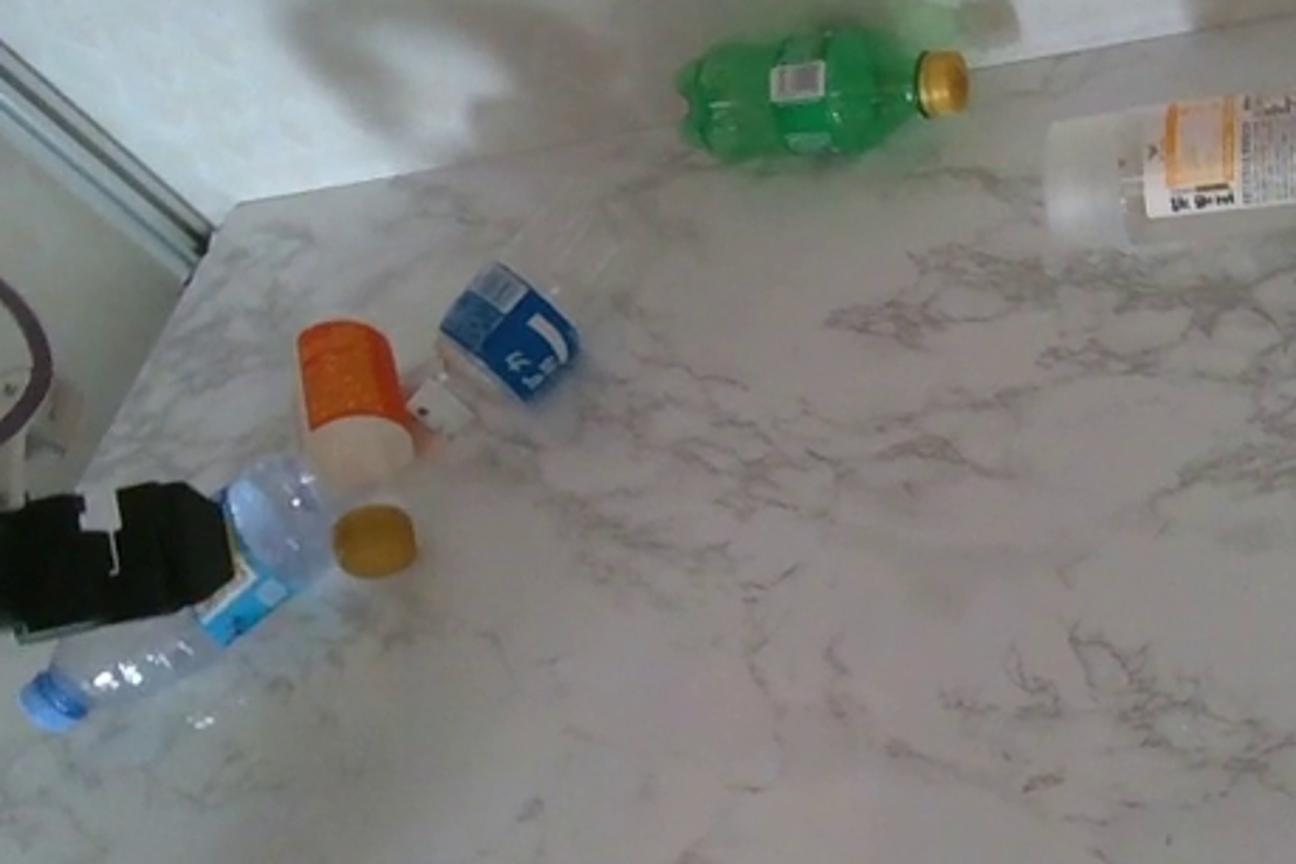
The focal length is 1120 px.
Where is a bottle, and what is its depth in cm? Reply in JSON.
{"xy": [814, 94], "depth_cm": 56.6}
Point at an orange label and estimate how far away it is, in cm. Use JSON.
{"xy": [343, 357], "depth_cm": 60.6}
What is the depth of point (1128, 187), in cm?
46.6
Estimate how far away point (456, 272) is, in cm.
70.4
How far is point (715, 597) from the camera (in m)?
0.503
